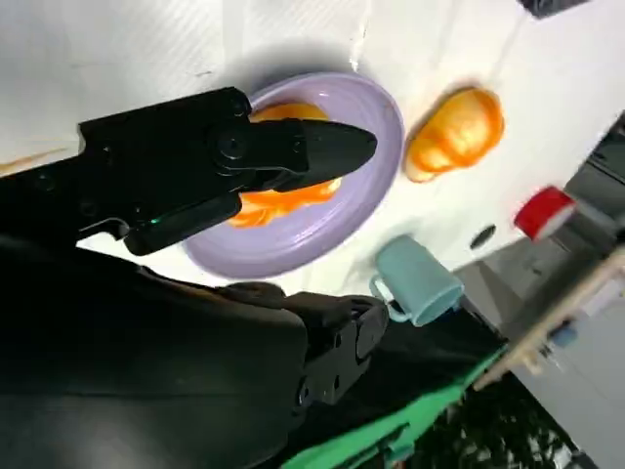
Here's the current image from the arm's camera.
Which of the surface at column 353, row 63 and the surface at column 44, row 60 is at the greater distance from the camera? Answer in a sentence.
The surface at column 353, row 63 is the farther one.

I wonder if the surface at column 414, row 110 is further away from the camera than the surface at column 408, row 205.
no

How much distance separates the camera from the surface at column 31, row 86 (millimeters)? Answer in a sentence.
I'd estimate 182 mm.

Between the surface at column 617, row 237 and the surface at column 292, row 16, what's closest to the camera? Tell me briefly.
Going with the surface at column 292, row 16.

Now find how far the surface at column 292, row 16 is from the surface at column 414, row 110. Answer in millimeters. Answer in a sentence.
It's about 157 mm.

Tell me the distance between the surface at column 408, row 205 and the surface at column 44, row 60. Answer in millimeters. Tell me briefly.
About 366 mm, straight-line.

